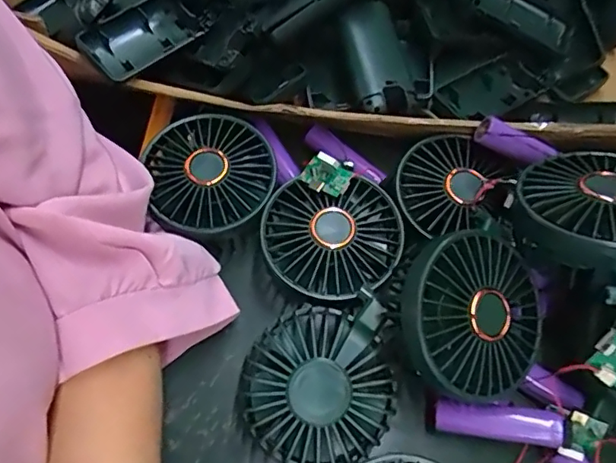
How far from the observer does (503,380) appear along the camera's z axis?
0.284m

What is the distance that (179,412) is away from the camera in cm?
32.7

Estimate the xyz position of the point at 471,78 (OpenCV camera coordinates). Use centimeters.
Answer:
(12.1, -11.2, 40.3)

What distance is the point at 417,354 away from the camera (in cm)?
27.0

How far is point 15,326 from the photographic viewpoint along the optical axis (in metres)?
0.246

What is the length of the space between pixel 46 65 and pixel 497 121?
0.853 feet

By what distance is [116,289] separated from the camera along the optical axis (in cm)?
28.5

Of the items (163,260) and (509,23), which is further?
(509,23)

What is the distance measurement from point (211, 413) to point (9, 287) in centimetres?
13.8

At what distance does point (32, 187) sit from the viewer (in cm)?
25.7

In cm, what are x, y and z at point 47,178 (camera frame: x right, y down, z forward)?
(-12.6, -2.6, 26.4)

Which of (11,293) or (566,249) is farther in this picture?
(566,249)

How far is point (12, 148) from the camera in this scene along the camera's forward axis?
9.62 inches

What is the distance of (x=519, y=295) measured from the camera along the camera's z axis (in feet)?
0.994

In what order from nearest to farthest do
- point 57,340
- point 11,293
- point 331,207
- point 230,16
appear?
1. point 11,293
2. point 57,340
3. point 331,207
4. point 230,16

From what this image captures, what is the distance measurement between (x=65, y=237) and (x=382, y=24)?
0.856 ft

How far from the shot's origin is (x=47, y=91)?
26.9 cm

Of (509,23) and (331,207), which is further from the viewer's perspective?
(509,23)

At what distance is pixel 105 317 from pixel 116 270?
0.080 feet

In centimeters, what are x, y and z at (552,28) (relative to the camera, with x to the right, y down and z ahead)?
(18.9, -15.7, 42.2)

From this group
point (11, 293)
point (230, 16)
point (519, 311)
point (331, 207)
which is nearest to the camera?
point (11, 293)

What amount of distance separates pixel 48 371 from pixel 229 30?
25.2 centimetres

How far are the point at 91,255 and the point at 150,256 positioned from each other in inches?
1.14
